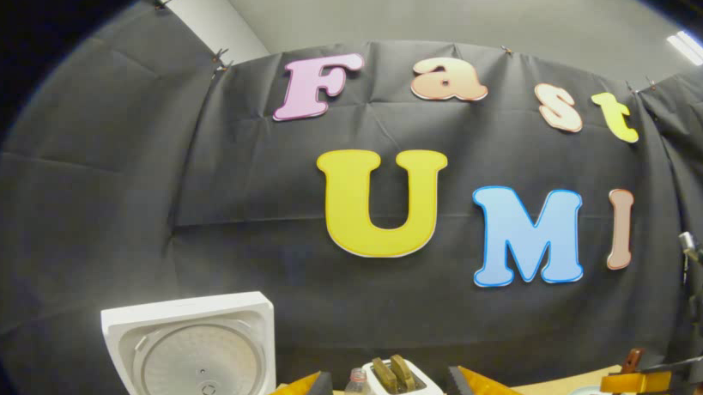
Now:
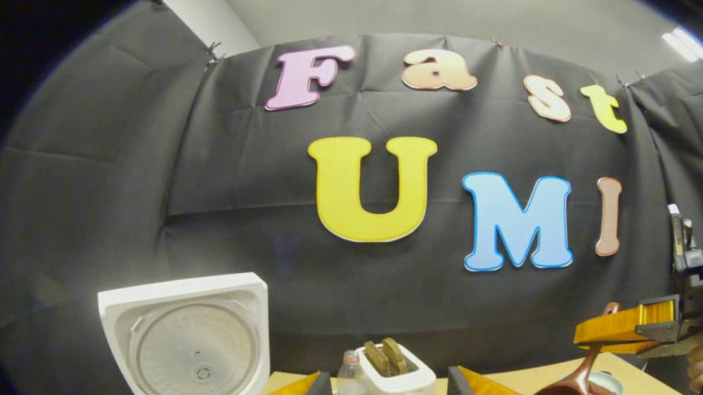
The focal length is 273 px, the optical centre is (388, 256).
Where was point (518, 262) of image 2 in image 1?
[528, 277]
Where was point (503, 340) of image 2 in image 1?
[511, 355]
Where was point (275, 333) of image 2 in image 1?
[282, 350]
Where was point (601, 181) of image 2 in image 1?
[612, 193]
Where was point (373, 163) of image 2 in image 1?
[383, 177]
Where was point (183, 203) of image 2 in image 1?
[190, 215]
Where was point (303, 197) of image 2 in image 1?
[312, 211]
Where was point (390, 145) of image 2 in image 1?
[399, 158]
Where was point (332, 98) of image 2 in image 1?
[341, 108]
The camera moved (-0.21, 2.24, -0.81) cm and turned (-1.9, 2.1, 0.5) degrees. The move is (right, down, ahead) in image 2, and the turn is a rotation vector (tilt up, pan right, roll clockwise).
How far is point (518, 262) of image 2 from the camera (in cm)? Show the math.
In image 1: (528, 277)
Lens distortion: too large to triangulate
Depth ~ 76.9 cm
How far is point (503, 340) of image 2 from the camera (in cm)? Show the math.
In image 1: (511, 355)
Lens distortion: too large to triangulate
Depth ~ 79.8 cm
